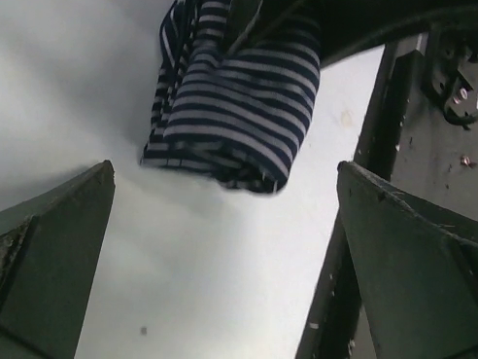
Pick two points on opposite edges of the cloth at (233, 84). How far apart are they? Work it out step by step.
Physical span ~ 7.1 cm
Edges: (162, 66), (313, 106)
Span in the image = sqrt((313 - 162)**2 + (106 - 66)**2) = 156 px
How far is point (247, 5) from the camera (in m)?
0.14
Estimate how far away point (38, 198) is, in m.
0.11
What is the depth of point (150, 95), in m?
0.17
